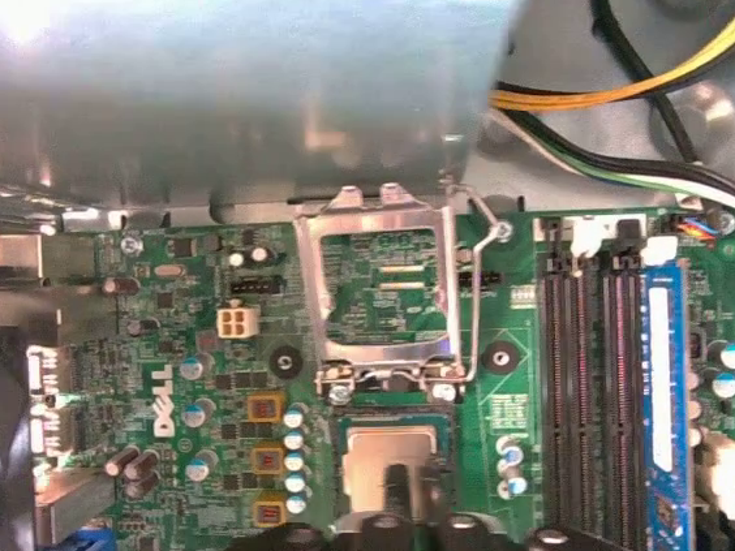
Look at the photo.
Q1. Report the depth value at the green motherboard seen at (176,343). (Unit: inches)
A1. 7.4 in.

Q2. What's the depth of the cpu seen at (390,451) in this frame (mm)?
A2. 172 mm.

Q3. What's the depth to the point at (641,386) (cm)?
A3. 16.2 cm.

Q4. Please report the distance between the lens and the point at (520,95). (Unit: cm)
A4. 15.3 cm.

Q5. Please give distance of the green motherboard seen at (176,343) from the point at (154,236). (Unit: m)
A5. 0.040 m.

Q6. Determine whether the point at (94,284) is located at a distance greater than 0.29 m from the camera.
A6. No.

